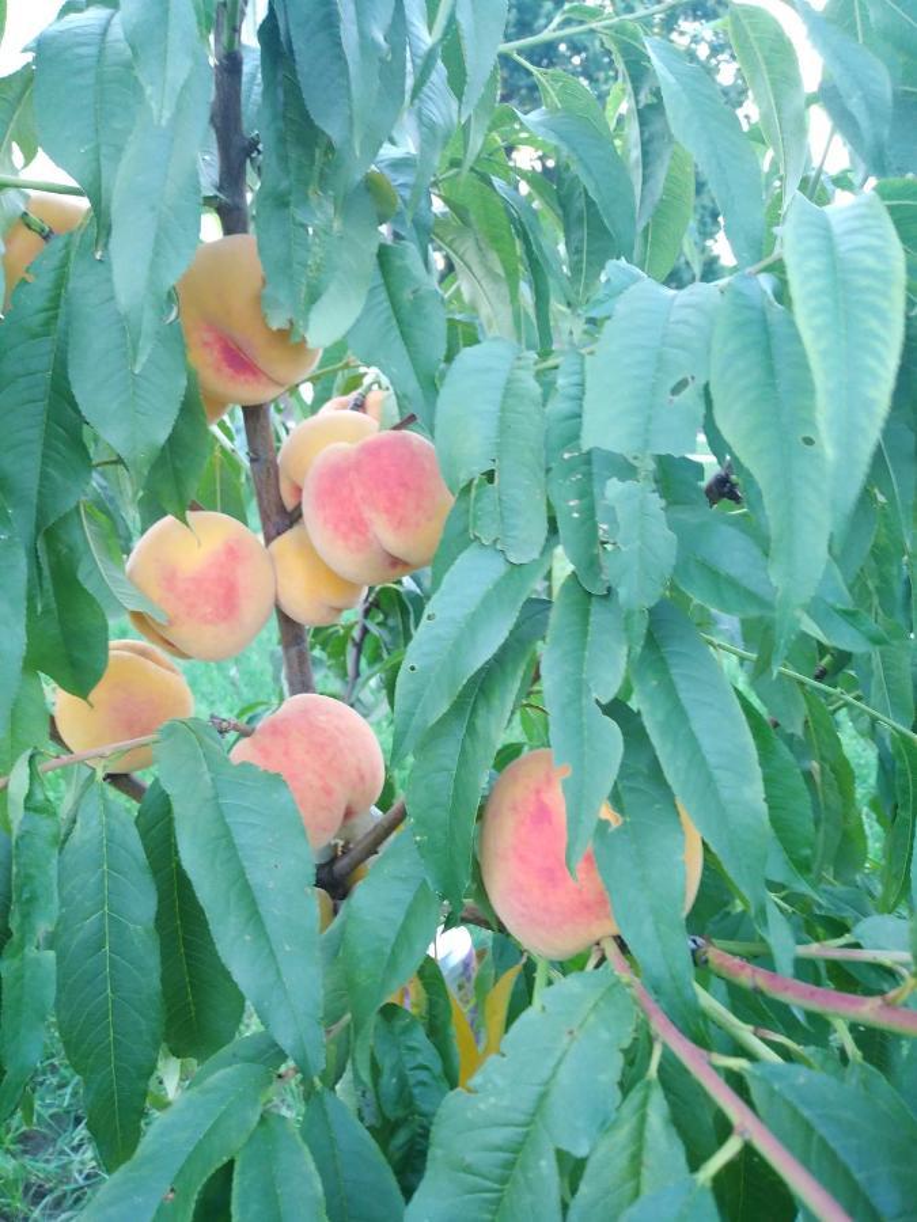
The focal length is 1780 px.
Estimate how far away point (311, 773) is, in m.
0.723
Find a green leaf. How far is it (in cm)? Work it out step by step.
Position in the image: (108, 970)
Opposite edges: (99, 782), (116, 1165)
Size in pixels = sqrt((116 - 99)**2 + (1165 - 782)**2) = 383 px
True size ~ 13.2 cm
Distance = focal length * true size / size in pixels = 1780 * 13.2 / 383 = 61.3 cm
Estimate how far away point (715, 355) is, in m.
0.512
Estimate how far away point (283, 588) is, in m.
0.780
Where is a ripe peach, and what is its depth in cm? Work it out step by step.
Position in the image: (544, 865)
Opposite edges: (492, 792), (609, 933)
Size in pixels = sqrt((609 - 492)**2 + (933 - 792)**2) = 183 px
True size ~ 6.3 cm
Distance = focal length * true size / size in pixels = 1780 * 6.3 / 183 = 61.3 cm
